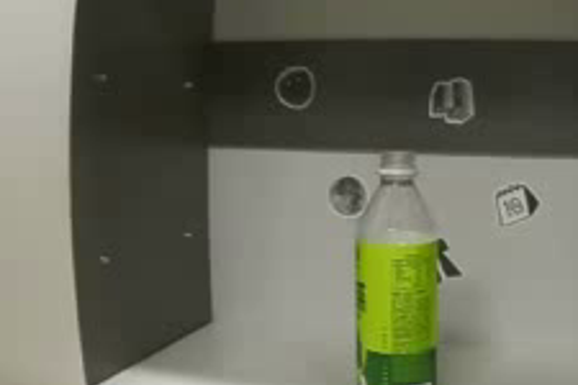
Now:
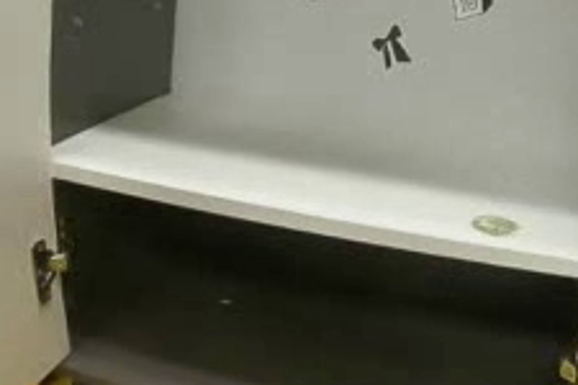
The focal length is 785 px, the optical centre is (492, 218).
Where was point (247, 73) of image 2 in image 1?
[291, 304]
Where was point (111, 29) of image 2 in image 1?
[140, 264]
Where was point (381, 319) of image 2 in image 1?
out of view
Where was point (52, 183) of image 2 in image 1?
out of view
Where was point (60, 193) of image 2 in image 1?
out of view
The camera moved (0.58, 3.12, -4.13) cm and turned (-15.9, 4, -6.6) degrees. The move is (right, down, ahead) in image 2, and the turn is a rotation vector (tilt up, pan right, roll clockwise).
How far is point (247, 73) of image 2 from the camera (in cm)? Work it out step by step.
Same point in image 1: (291, 304)
Lens distortion: too large to triangulate
Depth ≈ 80.7 cm
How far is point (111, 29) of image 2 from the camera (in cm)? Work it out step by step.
Same point in image 1: (140, 264)
Lens distortion: too large to triangulate
Depth ≈ 65.0 cm
